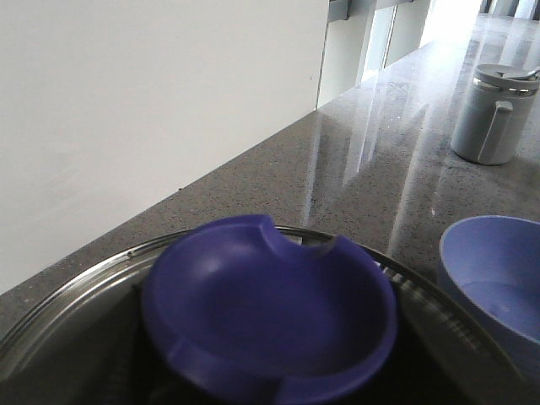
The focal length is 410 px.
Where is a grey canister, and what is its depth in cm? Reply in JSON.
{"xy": [494, 114], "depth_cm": 54.3}
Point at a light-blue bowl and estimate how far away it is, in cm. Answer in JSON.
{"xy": [490, 253], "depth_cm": 37.2}
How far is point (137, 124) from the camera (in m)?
0.389
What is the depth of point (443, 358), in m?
0.085
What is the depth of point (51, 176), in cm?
33.4
